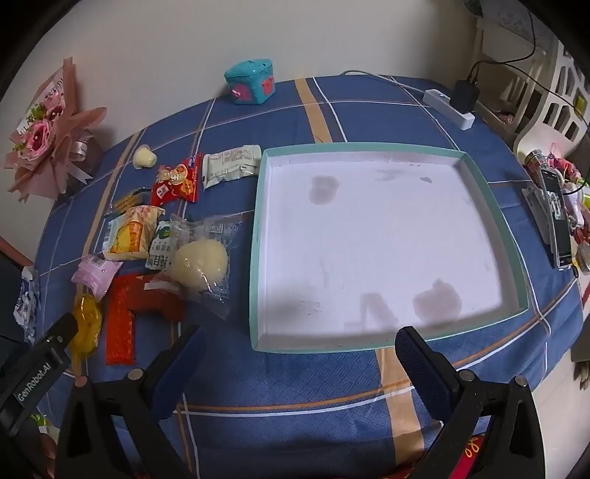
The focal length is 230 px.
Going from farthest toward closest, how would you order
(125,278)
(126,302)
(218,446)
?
1. (125,278)
2. (126,302)
3. (218,446)

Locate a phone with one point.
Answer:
(559, 225)

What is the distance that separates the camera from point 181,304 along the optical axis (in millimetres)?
204

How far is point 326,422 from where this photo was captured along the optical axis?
152 millimetres

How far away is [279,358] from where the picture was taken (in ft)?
0.59

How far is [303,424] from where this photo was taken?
15.3cm

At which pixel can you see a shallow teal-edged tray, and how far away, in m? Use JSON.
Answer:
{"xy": [258, 236], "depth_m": 0.215}

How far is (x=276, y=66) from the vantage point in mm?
355

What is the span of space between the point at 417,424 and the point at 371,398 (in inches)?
2.17

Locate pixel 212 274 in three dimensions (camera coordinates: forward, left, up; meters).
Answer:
(0.202, 0.081, -0.014)

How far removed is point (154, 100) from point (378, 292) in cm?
59.6

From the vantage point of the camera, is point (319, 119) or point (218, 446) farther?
point (319, 119)

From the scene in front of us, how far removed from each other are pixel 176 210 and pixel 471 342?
0.37m

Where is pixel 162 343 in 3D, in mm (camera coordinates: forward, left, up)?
(193, 141, -88)

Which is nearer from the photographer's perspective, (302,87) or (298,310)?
(298,310)

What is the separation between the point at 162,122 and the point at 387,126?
0.47 meters

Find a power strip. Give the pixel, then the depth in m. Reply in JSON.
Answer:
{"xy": [445, 105], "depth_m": 0.288}

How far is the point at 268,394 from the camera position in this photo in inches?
6.57

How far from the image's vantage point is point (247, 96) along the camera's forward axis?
332mm

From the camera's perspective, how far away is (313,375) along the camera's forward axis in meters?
0.17
